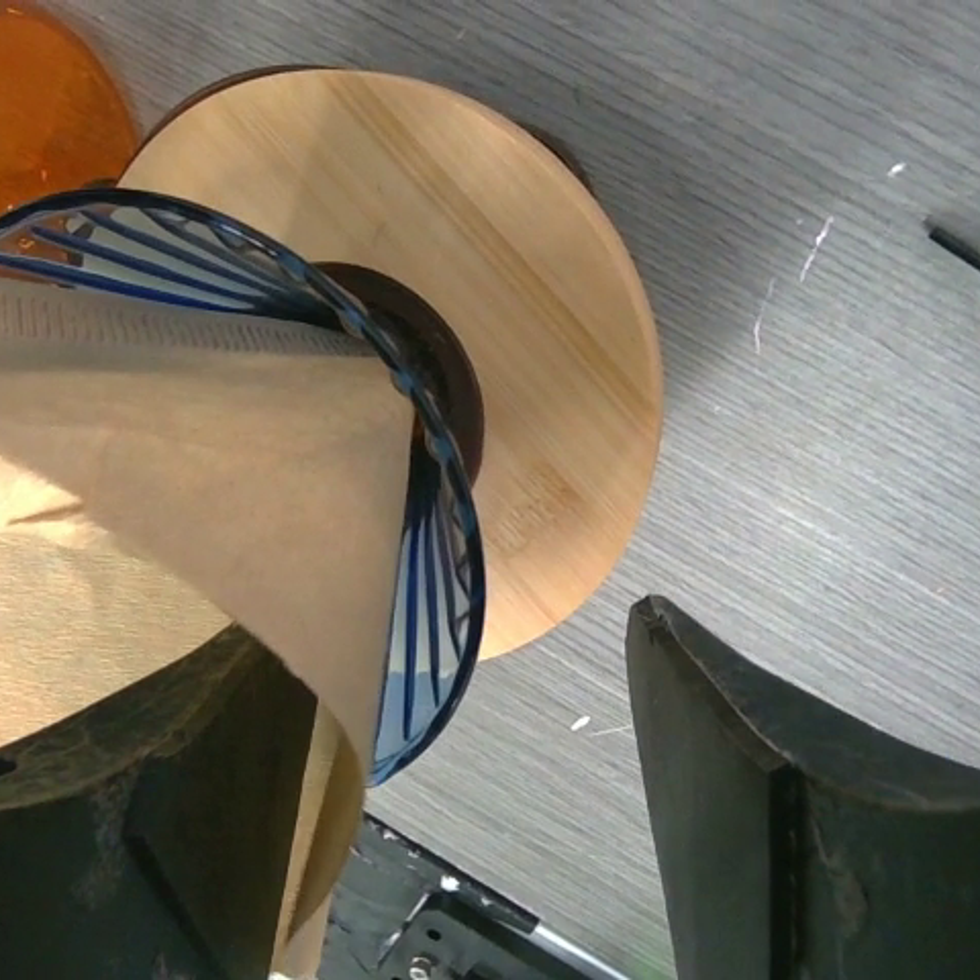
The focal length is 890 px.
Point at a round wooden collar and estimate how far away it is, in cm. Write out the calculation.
Pixel: (358, 162)
Opposite edges: (269, 74), (626, 541)
Span in pixels = sqrt((626 - 269)^2 + (541 - 74)^2) = 588 px
True span ≈ 10.4 cm
Distance from the camera = focal length * true span / span in pixels = 890 * 10.4 / 588 = 15.7 cm
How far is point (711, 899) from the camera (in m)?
0.095
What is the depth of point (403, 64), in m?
0.233
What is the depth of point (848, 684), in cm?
27.1
